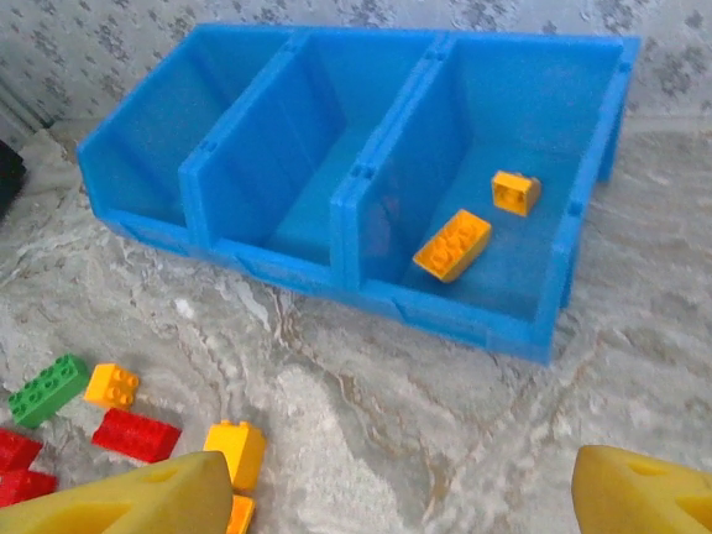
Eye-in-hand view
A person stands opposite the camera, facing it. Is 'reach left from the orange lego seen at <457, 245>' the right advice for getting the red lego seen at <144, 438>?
no
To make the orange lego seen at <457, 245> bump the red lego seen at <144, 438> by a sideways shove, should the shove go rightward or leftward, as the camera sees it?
leftward
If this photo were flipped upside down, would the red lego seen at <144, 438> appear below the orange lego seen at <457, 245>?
no
